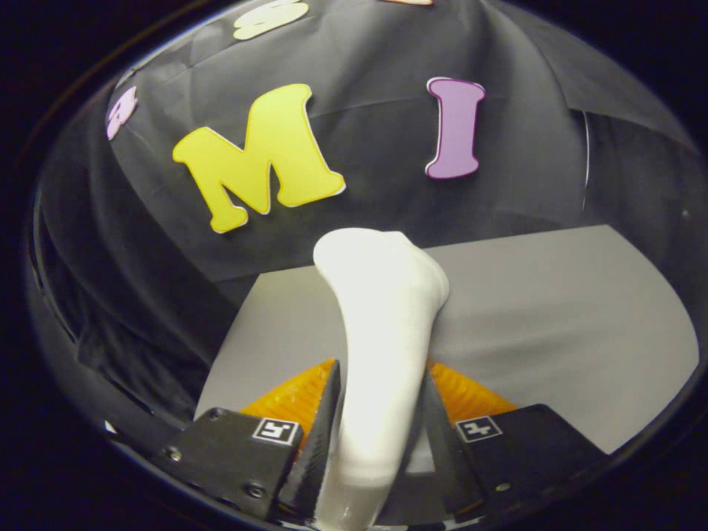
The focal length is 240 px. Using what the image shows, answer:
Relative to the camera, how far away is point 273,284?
0.314m

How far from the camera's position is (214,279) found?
0.608m

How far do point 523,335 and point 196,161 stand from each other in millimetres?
626

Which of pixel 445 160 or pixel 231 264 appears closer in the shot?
pixel 445 160

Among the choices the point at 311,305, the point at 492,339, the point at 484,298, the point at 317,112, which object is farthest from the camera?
the point at 317,112

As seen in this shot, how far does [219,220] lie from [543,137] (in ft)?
2.664

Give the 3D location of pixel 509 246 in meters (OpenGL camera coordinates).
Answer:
(0.195, 0.030, -0.261)

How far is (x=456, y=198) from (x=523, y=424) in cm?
58.4

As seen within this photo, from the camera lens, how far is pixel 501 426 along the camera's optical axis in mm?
55

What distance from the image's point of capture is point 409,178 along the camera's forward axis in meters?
0.497

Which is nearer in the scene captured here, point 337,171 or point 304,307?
point 304,307

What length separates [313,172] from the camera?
17.63 inches

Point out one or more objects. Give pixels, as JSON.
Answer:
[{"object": "black cloth wall", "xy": [144, 243]}, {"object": "garment steamer", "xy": [380, 324]}]

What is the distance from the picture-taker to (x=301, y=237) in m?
0.555

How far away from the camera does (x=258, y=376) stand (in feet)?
0.623

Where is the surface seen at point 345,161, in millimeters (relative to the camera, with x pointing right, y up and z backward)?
(-22, 243, -454)

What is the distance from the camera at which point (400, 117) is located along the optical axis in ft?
1.304

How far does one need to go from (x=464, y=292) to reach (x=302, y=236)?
418 millimetres
